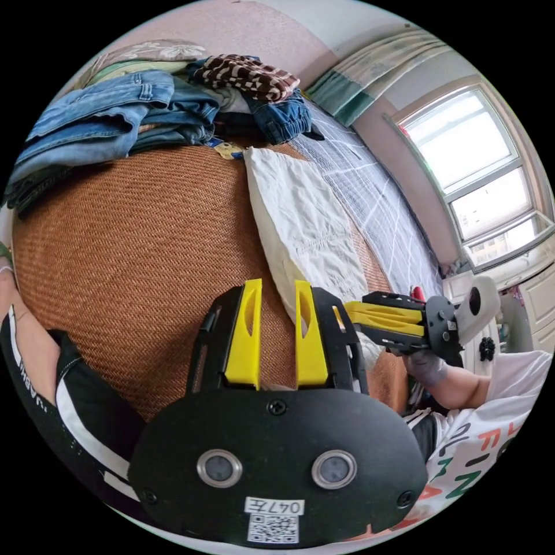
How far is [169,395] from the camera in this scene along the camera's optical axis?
0.203 meters

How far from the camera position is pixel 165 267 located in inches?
10.15

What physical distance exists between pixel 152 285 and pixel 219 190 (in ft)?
0.909

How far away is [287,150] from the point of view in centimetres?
59.0

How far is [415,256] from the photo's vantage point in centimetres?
164.5

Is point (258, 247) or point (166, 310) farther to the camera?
point (258, 247)

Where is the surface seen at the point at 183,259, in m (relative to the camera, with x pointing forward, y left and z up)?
(0.282, 0.185, 0.042)

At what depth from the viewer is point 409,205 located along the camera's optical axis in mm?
2477

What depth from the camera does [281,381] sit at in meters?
0.335

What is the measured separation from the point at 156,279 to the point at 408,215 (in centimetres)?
340.9

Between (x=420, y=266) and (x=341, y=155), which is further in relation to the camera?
(x=420, y=266)

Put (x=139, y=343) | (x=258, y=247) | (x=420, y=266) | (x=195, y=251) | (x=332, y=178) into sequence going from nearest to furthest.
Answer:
(x=139, y=343) < (x=195, y=251) < (x=258, y=247) < (x=332, y=178) < (x=420, y=266)

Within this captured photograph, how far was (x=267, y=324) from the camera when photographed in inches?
14.03

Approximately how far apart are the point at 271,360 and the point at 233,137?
2.393 ft

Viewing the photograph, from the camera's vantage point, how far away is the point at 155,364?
20.7 centimetres

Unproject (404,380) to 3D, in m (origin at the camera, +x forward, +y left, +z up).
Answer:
(0.743, -0.816, -0.641)

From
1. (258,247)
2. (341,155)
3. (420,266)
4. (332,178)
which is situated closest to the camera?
(258,247)

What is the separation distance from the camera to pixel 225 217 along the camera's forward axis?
0.358m

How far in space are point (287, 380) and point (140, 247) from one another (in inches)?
16.73

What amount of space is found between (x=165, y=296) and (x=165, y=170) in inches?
12.31

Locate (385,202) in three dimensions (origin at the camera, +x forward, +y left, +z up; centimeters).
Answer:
(138.2, -112.4, 83.2)

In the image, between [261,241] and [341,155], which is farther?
[341,155]

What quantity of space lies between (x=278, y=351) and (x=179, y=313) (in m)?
0.227
